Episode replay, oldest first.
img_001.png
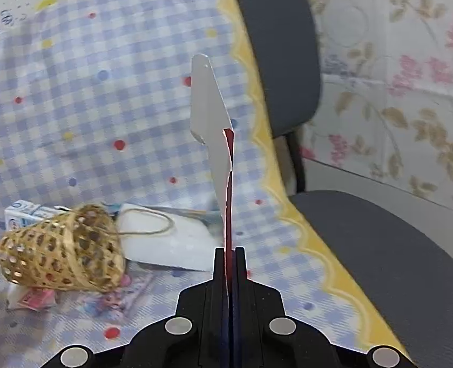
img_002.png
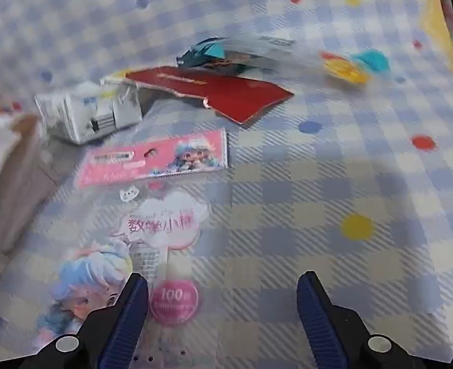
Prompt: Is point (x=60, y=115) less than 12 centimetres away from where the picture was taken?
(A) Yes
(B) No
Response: B

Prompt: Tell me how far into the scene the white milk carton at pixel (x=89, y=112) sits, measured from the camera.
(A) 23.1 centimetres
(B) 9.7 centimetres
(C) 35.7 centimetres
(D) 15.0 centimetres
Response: A

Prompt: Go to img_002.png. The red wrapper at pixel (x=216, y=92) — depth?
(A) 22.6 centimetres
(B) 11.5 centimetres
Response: A

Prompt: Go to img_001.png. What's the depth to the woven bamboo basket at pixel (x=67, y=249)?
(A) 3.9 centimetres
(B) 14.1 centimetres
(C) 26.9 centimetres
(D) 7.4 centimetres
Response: C

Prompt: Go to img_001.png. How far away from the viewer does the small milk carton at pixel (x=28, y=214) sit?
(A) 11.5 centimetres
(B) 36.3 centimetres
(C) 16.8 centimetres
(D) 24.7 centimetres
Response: B

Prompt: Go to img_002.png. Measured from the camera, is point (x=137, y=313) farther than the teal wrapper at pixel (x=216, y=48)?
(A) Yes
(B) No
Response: B

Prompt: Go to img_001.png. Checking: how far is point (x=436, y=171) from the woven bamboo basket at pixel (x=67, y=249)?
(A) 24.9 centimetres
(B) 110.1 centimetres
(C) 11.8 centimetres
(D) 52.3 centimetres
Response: D

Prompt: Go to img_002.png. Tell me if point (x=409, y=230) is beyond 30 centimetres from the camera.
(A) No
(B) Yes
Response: A

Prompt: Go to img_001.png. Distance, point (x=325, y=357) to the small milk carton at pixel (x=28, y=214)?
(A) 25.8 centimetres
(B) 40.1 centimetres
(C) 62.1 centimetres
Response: B

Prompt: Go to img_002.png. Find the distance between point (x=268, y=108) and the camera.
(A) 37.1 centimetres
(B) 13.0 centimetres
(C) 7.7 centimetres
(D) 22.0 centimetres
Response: D

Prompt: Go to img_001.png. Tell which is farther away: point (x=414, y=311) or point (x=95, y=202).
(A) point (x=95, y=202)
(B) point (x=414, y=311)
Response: A

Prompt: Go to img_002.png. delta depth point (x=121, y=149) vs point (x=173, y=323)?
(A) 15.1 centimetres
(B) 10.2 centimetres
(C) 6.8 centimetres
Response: B

